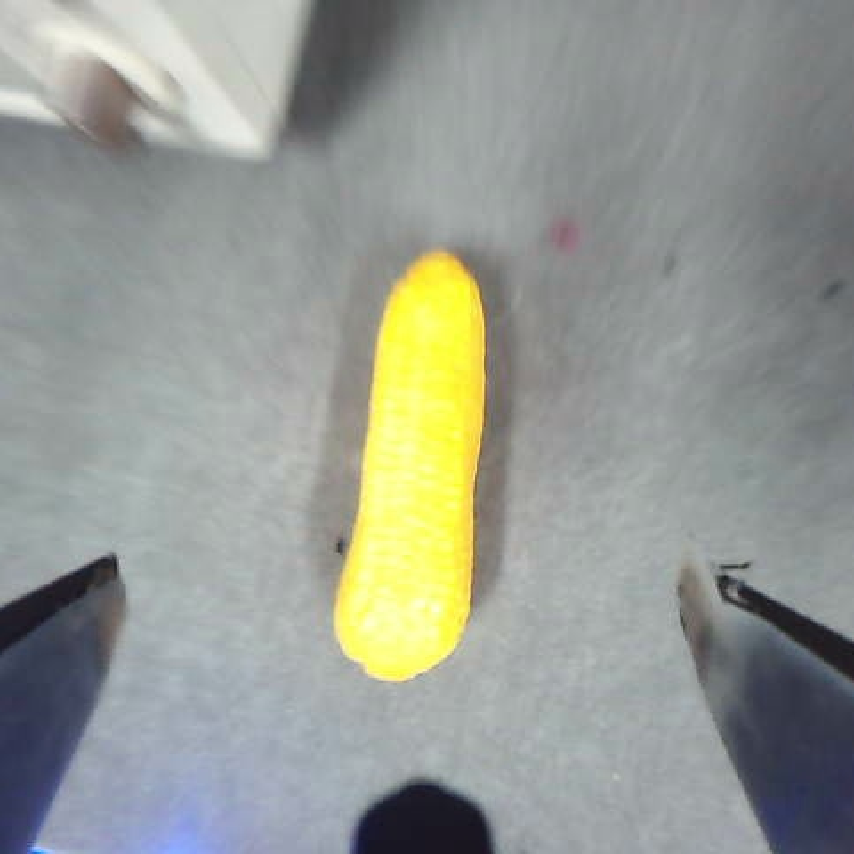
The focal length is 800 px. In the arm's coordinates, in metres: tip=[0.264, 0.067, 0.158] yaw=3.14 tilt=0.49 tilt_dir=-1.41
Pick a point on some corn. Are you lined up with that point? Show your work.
Corn: pixel (415, 467)
Going straight down, the gripper lands at: (440, 550)
Offset right in the image: about -0.008 m
Offset up in the image: about 0.026 m
Image right, in the arm's axes = (cos(yaw), sin(yaw)) = (cos(3.14), sin(3.14)) = (-1.000, 0.002)
Image up, in the arm's axes = (-sin(yaw), cos(yaw)) = (-0.002, -1.000)
Move = offset right * image right + offset up * image up = -0.008 * (-1.000, 0.002) + 0.026 * (-0.002, -1.000) = (0.008, -0.026) m
Goal = tip + move = (0.264, 0.067) + (0.008, -0.026) = (0.272, 0.041) m
Distance to move = sqrt(0.008^2 + (-0.026)^2) = 0.027 m
Lined up (within 0.02 m)? 0.027 >= 0.02, so no
